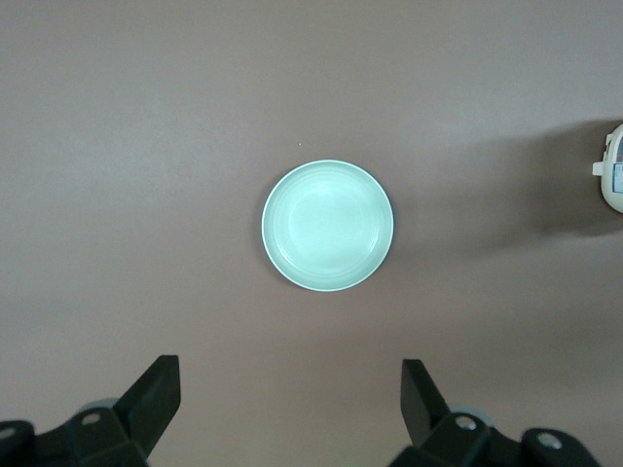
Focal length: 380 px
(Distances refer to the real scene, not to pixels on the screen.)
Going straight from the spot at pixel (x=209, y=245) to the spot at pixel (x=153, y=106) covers 0.208m.
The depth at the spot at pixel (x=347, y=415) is 0.586m.
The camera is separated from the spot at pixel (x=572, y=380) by 0.582m.
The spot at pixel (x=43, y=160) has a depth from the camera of 0.533m.
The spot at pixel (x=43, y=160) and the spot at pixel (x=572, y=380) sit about 0.854m from each other.
